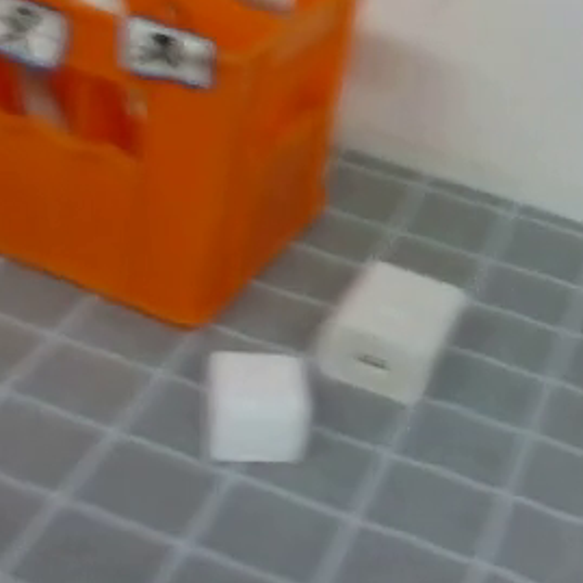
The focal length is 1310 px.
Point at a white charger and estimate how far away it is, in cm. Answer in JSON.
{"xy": [384, 337], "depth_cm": 52.9}
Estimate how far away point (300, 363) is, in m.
0.51
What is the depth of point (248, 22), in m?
0.58
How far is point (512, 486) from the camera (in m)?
0.51
